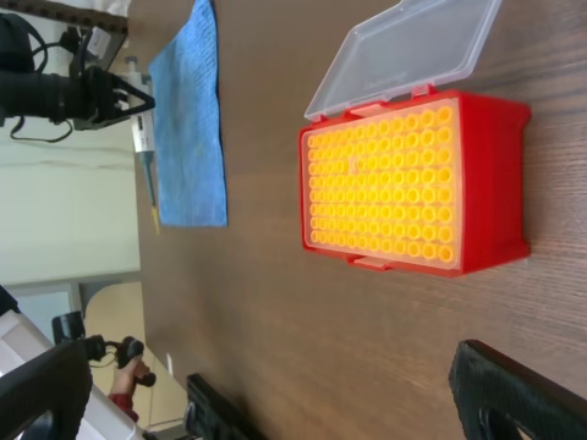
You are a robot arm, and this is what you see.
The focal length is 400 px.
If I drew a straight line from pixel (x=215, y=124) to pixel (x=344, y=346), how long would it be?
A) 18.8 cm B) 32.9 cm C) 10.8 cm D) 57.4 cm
B
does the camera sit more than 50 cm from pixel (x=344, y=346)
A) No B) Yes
A
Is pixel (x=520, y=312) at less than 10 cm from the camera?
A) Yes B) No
B
